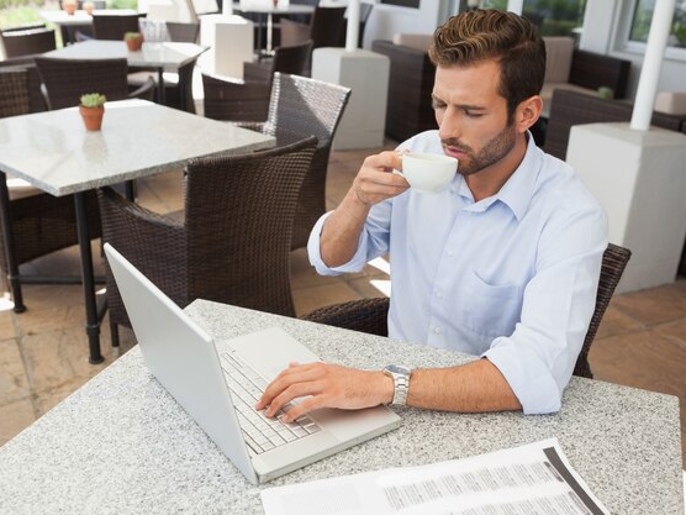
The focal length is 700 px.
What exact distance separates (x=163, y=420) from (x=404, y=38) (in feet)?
18.0

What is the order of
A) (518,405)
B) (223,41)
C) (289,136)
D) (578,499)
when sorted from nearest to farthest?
1. (578,499)
2. (518,405)
3. (289,136)
4. (223,41)

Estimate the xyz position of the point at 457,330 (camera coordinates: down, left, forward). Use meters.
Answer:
(0.16, -0.26, 1.59)

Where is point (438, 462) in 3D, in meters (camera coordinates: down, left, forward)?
(0.30, -0.14, 1.01)

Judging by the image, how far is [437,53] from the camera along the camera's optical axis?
4.63ft

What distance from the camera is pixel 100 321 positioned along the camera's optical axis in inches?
110

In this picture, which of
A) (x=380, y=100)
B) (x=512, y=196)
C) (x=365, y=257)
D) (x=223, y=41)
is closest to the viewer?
(x=512, y=196)

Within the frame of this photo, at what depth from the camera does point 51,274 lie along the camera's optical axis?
11.1 ft

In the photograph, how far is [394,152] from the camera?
1.35m

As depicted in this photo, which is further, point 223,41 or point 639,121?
point 223,41

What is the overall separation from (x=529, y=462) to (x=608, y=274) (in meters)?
0.66

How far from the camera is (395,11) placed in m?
9.15

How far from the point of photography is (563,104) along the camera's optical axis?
406 centimetres

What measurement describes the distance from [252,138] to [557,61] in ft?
15.6

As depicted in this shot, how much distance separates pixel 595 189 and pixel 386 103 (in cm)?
288

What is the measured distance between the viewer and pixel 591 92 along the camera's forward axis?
6348 mm

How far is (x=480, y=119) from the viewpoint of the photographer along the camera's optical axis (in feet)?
4.62

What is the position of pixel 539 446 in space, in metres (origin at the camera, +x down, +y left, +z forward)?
(0.29, -0.30, 1.06)

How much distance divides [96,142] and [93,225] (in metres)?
0.64

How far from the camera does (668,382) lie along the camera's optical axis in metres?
2.73

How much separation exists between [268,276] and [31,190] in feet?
4.22

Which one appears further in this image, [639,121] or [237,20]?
[237,20]

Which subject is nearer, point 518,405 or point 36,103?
point 518,405
